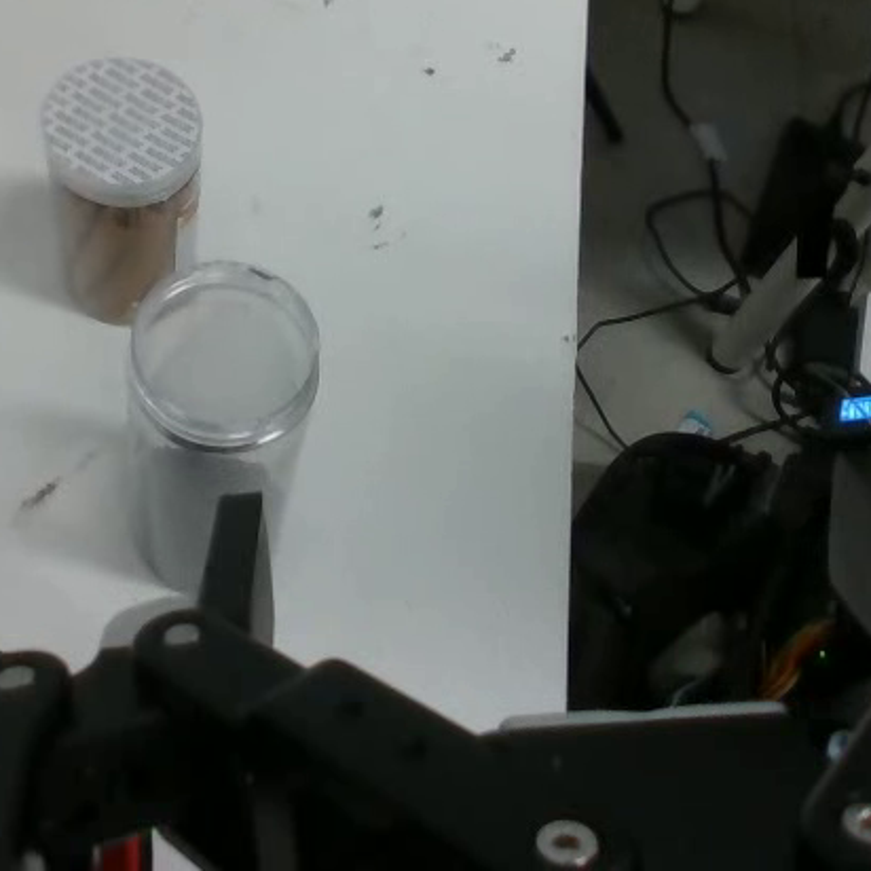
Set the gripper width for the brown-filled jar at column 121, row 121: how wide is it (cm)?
~5.7 centimeters.
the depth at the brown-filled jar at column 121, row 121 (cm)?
~51.7 centimeters.
